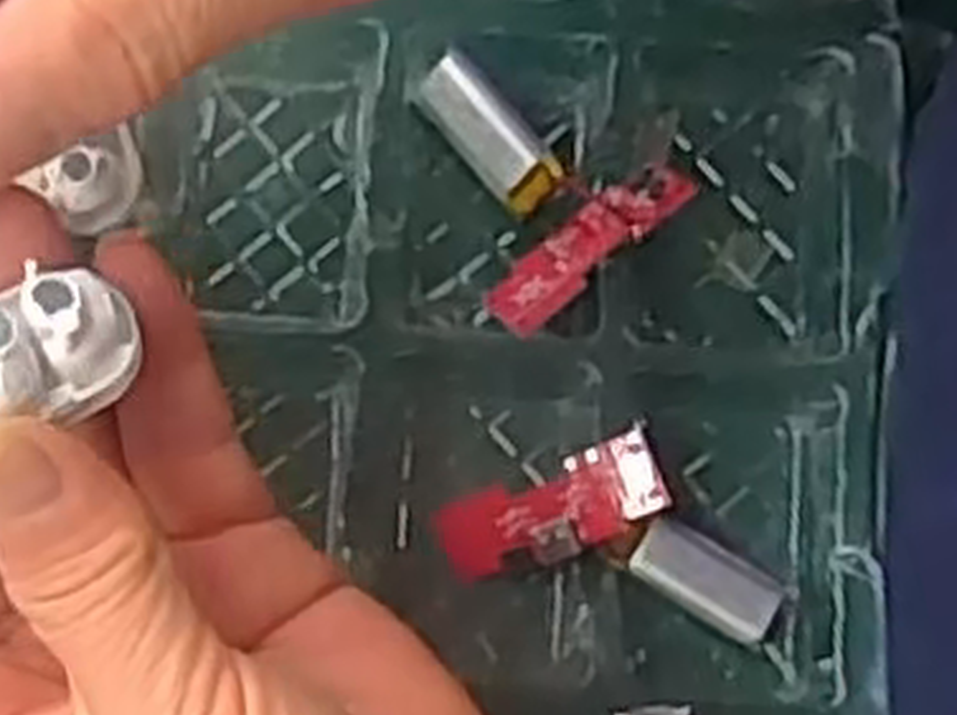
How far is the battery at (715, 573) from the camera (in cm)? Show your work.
Opposite edges: (639, 538), (774, 624)
Physical size ≈ 3.0 cm
Apparent size = √((774 − 639)² + (624 − 538)²) = 160 px
Focal length ≈ 1680 px
Depth = focal length × physical size / apparent size = 1680 × 3.0 / 160 = 31.5 cm
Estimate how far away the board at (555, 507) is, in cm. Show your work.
Opposite edges: (446, 559), (661, 471)
Physical size ≈ 4.4 cm
Apparent size = √((661 − 446)² + (559 − 471)²) = 232 px
Depth = focal length × physical size / apparent size = 1680 × 4.4 / 232 = 31.9 cm
